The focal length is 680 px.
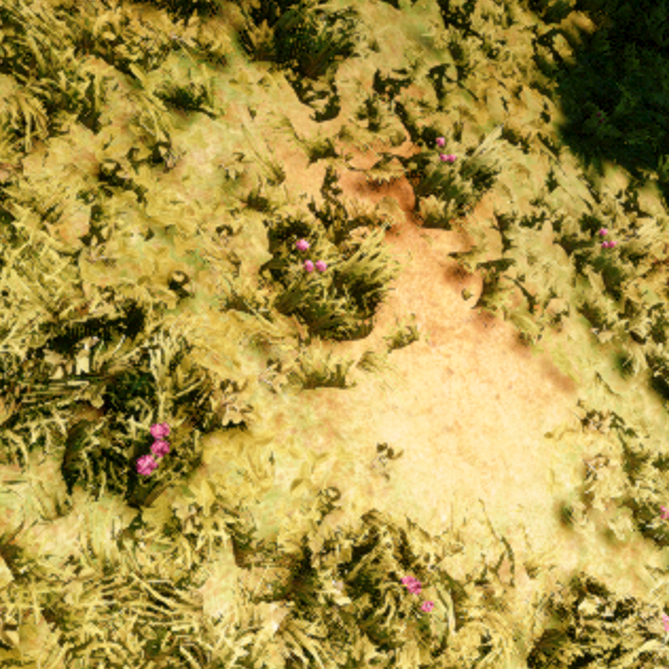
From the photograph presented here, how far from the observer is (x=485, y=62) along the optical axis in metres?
4.34

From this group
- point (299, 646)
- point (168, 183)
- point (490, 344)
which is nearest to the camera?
point (299, 646)

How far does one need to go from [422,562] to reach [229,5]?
2.76 m

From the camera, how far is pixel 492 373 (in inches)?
138

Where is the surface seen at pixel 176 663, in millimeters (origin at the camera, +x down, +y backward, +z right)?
(1183, -2407, -564)

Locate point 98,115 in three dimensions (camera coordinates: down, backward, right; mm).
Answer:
(-903, -2848, -976)

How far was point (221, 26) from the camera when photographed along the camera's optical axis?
3254 millimetres

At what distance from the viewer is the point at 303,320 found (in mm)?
3013

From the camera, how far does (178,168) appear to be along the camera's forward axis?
3.01 meters

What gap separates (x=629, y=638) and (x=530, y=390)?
4.22ft

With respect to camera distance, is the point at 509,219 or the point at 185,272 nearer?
the point at 185,272

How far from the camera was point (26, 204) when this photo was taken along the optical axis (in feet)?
8.77

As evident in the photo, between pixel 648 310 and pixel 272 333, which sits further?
pixel 648 310

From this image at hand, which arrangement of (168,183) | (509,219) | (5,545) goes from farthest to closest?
(509,219)
(168,183)
(5,545)

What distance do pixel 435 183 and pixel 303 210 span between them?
0.79 m

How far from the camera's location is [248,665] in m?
2.51

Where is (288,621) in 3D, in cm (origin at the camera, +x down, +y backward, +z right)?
(113, -264, -18)

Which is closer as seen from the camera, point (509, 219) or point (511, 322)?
point (511, 322)

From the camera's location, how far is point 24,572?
7.50 ft

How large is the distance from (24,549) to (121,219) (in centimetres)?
134

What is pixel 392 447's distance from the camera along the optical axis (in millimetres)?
3060

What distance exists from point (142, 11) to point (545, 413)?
110 inches

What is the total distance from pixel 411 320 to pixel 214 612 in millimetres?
1597
